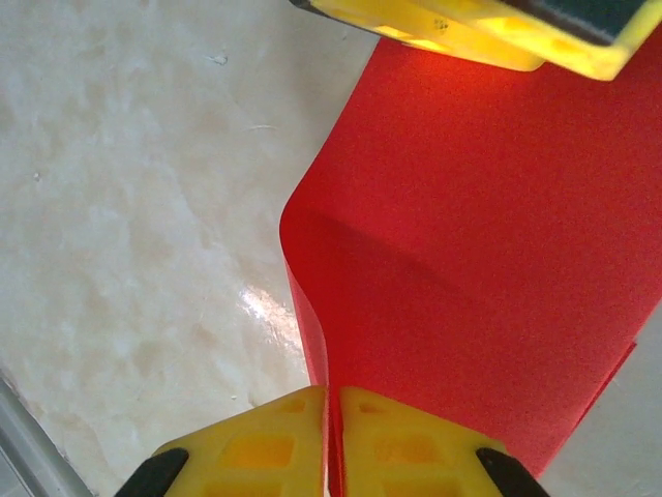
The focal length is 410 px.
<question>Looking at the image, how far left or right of the fingertips is the red paper sheet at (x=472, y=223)? I need it in millimetres. Just the number. Positive means right.</question>
<answer>38</answer>
<question>What distance along the pointing axis separates the jaws from the red paper sheet? I need it in millimetres. Just the number.</question>
<answer>35</answer>
